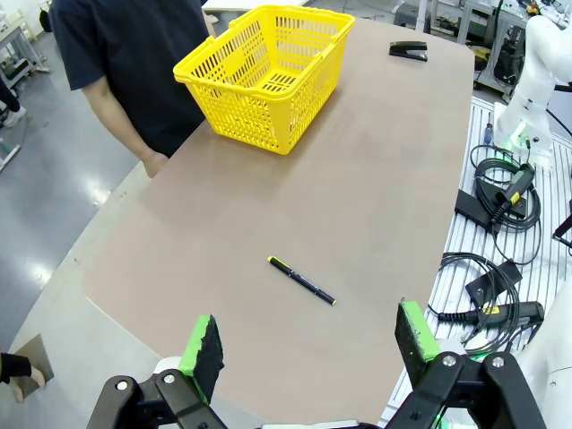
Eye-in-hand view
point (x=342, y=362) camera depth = 44.6 centimeters.
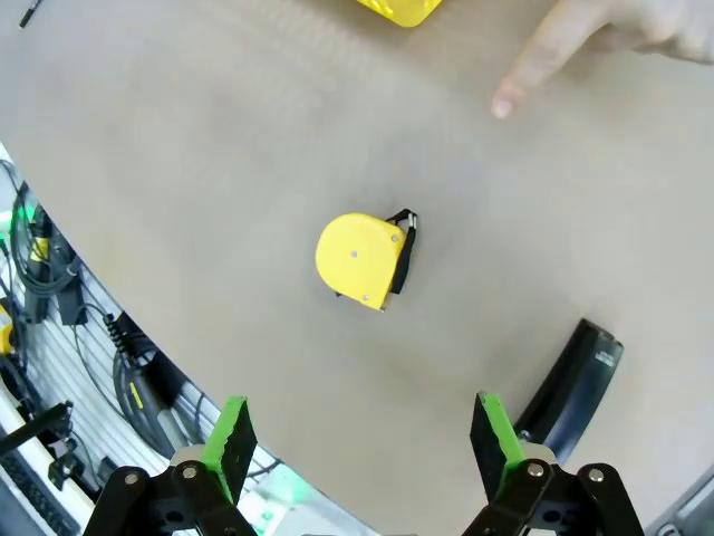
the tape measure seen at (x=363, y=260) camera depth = 27.4 centimeters.
